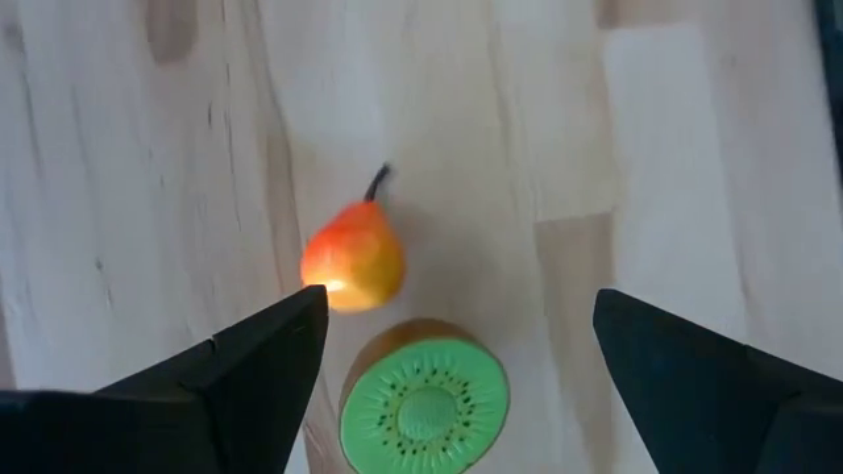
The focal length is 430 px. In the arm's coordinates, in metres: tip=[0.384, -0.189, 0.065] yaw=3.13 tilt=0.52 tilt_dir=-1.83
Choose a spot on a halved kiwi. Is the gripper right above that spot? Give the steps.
Halved kiwi: at (426, 390)
Going straight down, the gripper lands at: (436, 312)
Error right in the picture ≈ -0.009 m
Error up in the picture ≈ -0.021 m
Picture right, in the arm's axes = (cos(yaw), sin(yaw)) = (cos(3.13), sin(3.13)) = (-1.000, 0.012)
Picture up, in the arm's axes = (-sin(yaw), cos(yaw)) = (-0.012, -1.000)
Move = error right · picture right + error up · picture up = -0.009 · (-1.000, 0.012) + (-0.021) · (-0.012, -1.000) = (0.009, 0.021) m
New position = tip + move = (0.384, -0.189) + (0.009, 0.021) = (0.393, -0.168) m
Length of the move = √(0.009² + 0.021²) = 0.023 m
Lined up (within 0.02 m)? 0.023 ≥ 0.02, so no
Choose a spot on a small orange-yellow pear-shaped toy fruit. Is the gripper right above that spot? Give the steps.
Small orange-yellow pear-shaped toy fruit: at (352, 258)
Going straight down, the gripper lands at: (436, 312)
Error right in the picture ≈ -0.029 m
Error up in the picture ≈ 0.017 m
Picture right, in the arm's axes = (cos(yaw), sin(yaw)) = (cos(3.13), sin(3.13)) = (-1.000, 0.012)
Picture up, in the arm's axes = (-sin(yaw), cos(yaw)) = (-0.012, -1.000)
Move = error right · picture right + error up · picture up = -0.029 · (-1.000, 0.012) + 0.017 · (-0.012, -1.000) = (0.029, -0.017) m
New position = tip + move = (0.384, -0.189) + (0.029, -0.017) = (0.413, -0.206) m
Length of the move = √(0.029² + (-0.017)²) = 0.034 m
Lined up (within 0.02 m)? 0.034 ≥ 0.02, so no
